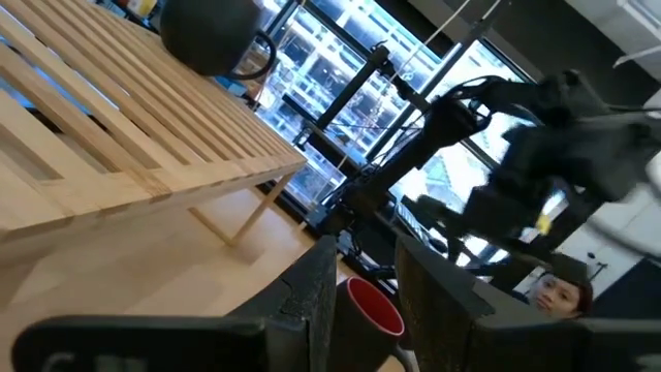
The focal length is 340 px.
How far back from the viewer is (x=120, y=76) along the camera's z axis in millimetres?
217

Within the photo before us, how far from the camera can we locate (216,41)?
355 millimetres

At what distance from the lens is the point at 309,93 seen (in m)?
3.106

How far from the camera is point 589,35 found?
2842 millimetres

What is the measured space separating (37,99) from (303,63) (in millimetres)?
3134

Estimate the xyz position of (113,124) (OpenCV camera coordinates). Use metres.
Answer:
(-0.109, -0.032, 0.164)

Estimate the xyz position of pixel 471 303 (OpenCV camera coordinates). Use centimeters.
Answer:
(2.6, 2.1, 6.3)

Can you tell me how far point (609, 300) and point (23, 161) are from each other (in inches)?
130.38

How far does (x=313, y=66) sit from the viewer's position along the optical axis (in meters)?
3.062

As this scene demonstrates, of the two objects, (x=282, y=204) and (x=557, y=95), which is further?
(x=282, y=204)

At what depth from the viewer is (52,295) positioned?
25.4 centimetres

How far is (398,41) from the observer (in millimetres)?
2990

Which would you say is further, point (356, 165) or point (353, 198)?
point (356, 165)

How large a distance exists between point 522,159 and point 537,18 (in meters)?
3.293

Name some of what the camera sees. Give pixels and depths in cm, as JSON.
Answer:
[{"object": "slatted rack", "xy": [123, 123], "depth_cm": 17.1}]

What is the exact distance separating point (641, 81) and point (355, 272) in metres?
3.534

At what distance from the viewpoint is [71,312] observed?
0.254 metres

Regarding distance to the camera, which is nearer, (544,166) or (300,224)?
(544,166)
